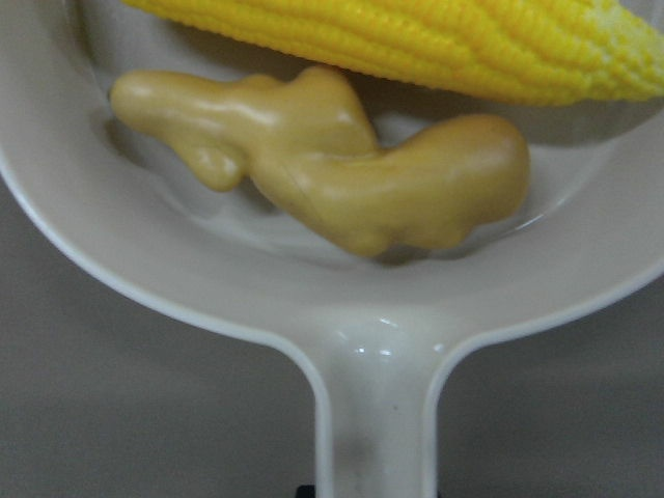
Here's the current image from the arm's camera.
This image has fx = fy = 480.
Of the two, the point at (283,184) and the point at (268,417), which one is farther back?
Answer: The point at (268,417).
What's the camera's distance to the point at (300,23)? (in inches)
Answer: About 5.5 inches.
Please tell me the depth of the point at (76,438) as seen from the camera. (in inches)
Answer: About 7.6 inches.
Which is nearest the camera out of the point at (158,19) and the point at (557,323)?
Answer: The point at (557,323).
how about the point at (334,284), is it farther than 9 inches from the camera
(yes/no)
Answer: No.
